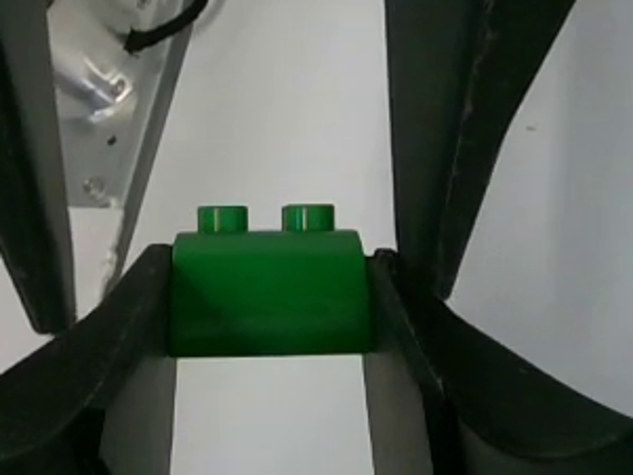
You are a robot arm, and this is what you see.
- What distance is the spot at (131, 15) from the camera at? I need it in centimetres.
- 48.3 cm
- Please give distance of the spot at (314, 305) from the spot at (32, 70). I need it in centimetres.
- 5.7 cm
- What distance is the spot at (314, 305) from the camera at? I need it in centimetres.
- 13.3 cm
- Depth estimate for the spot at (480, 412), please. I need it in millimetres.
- 80 mm
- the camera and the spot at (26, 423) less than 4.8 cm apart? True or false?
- False
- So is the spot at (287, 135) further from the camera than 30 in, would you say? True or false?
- False
